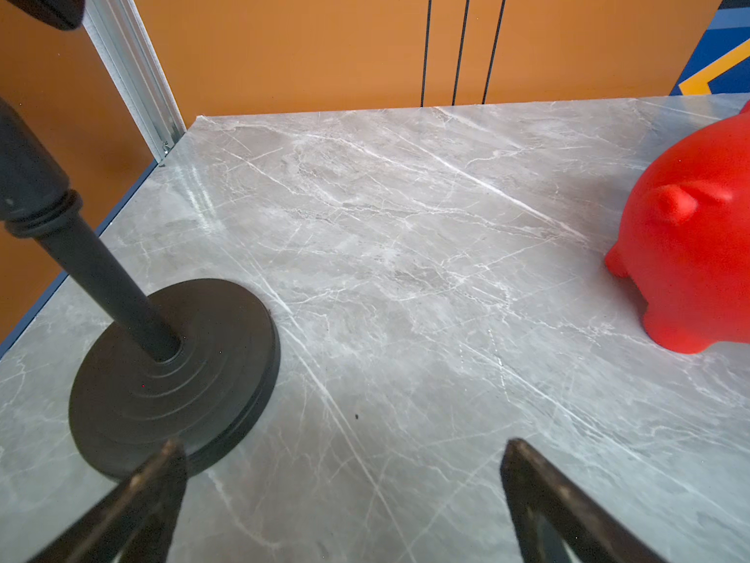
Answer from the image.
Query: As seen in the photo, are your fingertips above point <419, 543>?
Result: yes
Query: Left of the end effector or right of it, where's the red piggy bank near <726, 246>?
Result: right
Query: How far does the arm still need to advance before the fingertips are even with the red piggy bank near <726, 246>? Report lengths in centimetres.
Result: 6.4
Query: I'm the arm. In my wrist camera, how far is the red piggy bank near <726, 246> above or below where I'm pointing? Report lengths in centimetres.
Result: 3.5 up
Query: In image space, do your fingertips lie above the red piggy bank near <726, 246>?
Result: no
